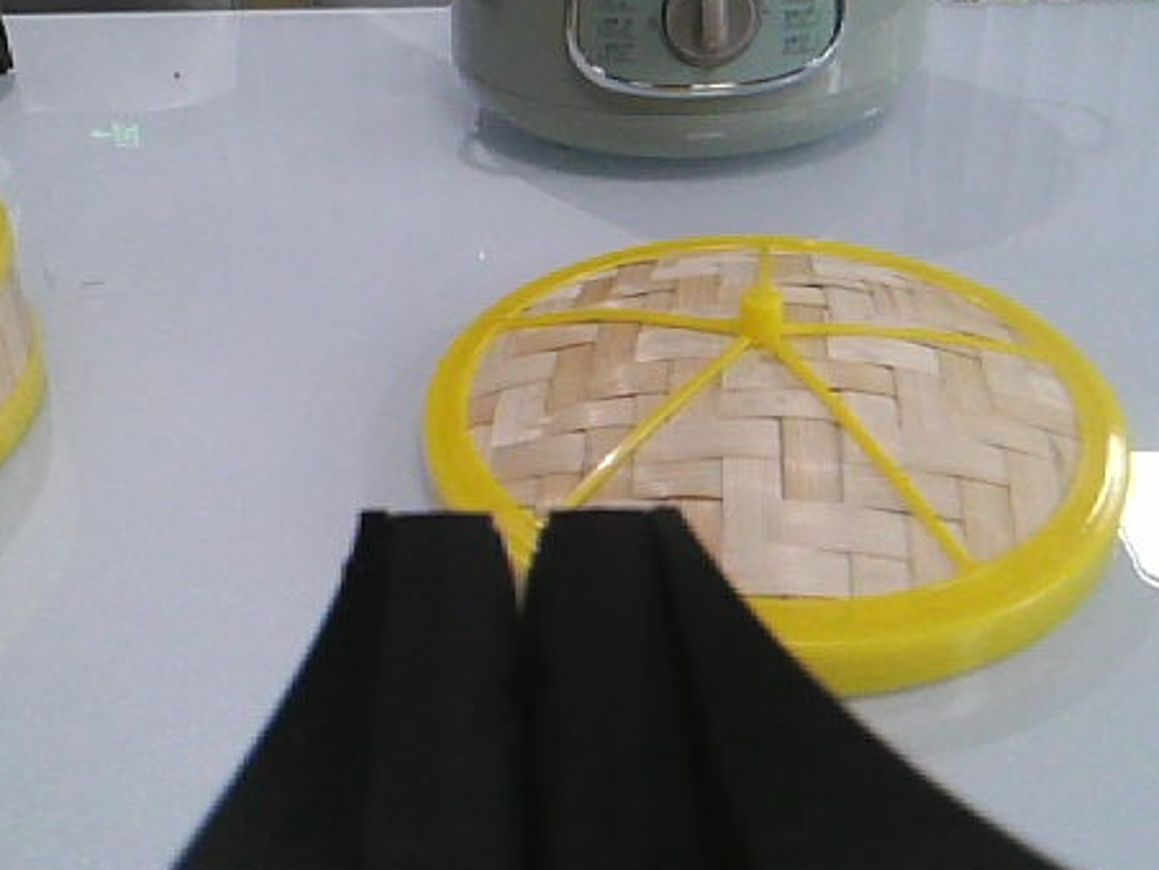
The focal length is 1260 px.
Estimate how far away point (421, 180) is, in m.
0.621
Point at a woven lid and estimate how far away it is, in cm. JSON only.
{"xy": [883, 445], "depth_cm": 36.1}
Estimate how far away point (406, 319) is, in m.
0.503
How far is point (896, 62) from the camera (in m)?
0.601
